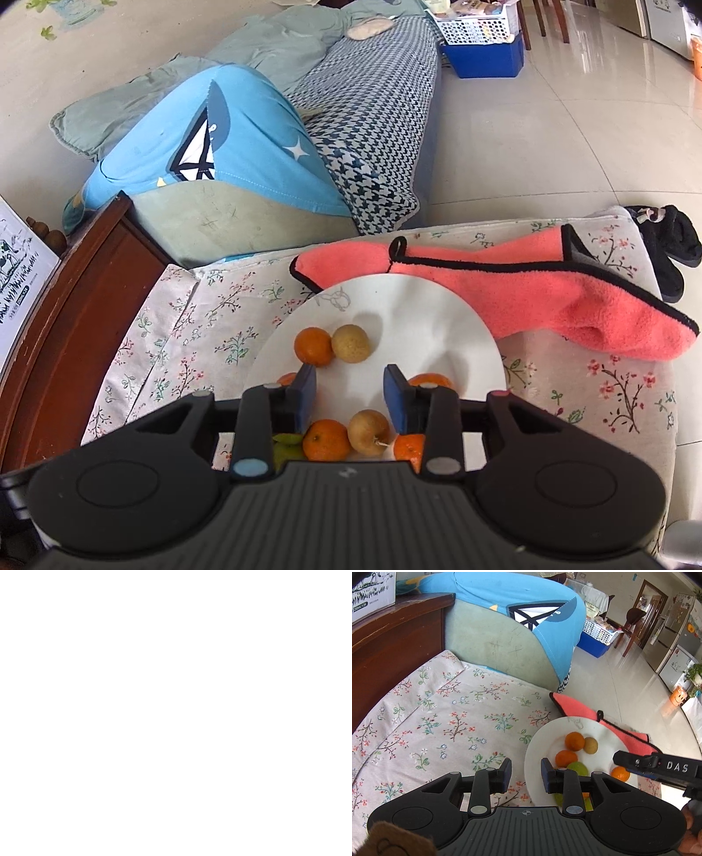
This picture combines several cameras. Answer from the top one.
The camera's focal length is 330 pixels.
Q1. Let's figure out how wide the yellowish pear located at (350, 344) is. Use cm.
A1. 2.8cm

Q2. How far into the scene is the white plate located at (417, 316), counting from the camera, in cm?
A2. 22.9cm

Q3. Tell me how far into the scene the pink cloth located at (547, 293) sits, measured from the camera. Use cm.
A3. 16.9cm

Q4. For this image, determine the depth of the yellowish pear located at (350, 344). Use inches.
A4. 8.9in

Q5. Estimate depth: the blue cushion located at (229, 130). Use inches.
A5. 11.0in

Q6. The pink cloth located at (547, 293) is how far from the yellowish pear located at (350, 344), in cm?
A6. 13.6cm

